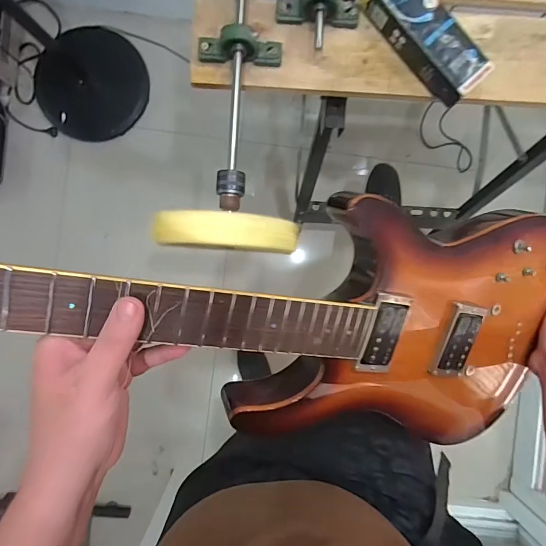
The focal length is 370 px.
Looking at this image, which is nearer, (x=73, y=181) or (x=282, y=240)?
(x=282, y=240)

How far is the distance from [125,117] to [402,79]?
1079mm

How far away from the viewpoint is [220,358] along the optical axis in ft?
4.379

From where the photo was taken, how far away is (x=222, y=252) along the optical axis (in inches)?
51.76

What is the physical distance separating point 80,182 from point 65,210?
0.115 metres

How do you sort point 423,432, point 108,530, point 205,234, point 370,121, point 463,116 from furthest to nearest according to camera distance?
point 370,121 → point 108,530 → point 463,116 → point 423,432 → point 205,234

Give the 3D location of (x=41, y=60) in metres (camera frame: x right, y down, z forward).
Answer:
(-0.777, -0.715, 1.244)

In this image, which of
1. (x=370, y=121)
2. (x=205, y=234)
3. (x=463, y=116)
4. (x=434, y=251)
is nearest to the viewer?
(x=434, y=251)

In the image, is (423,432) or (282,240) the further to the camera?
(423,432)

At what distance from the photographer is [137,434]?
1361 mm

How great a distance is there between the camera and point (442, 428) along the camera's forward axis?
0.556 m

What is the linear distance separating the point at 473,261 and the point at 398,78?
0.328m

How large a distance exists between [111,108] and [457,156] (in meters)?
1.221

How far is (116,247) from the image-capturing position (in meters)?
1.353

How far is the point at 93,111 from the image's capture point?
130.5 centimetres

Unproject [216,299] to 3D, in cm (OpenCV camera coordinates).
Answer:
(-4.6, 2.2, 30.4)

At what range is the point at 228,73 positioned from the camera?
56.0cm

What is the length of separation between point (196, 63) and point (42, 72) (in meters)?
1.034

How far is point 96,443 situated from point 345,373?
0.236 metres

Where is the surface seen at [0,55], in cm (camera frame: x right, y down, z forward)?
(-91.1, -72.8, 123.9)

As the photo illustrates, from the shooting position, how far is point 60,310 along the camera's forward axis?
0.892 feet

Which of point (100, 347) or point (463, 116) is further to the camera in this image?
point (463, 116)

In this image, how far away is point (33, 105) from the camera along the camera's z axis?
1.331 meters
